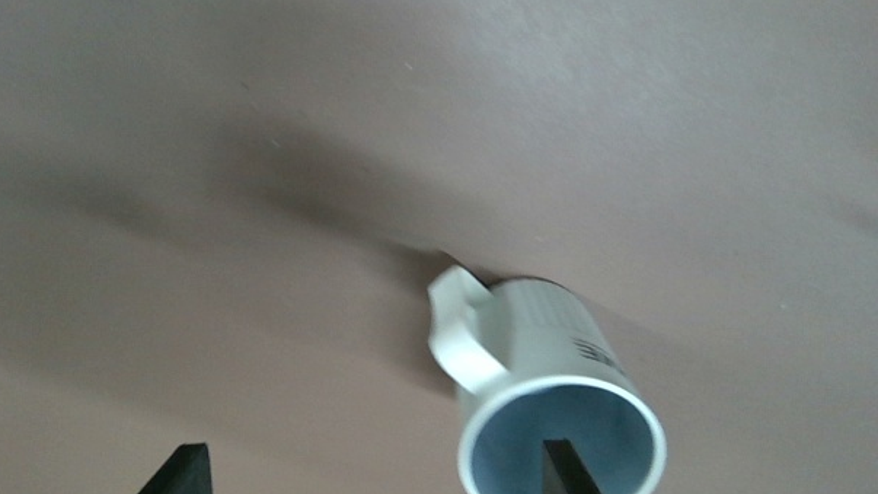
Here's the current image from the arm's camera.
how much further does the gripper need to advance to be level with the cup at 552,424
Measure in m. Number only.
0.12
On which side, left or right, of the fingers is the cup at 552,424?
right
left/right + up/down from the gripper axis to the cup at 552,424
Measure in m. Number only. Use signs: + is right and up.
[0.08, -0.05]
